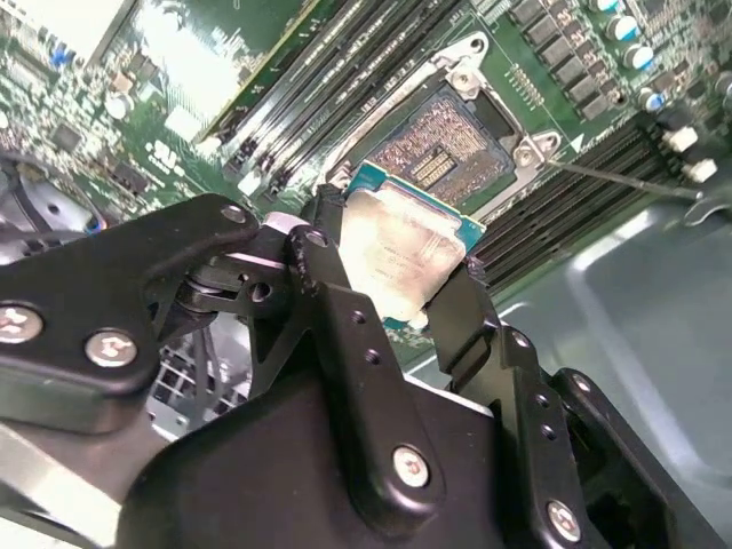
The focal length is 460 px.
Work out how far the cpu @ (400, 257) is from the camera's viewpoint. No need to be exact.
0.15 meters.
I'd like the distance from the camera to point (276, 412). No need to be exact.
0.07 meters.
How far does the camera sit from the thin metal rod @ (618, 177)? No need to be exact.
0.21 meters.
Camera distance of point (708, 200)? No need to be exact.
0.20 meters.
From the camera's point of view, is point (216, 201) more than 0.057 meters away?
Yes.
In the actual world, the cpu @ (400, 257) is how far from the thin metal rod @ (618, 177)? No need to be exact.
0.14 meters.
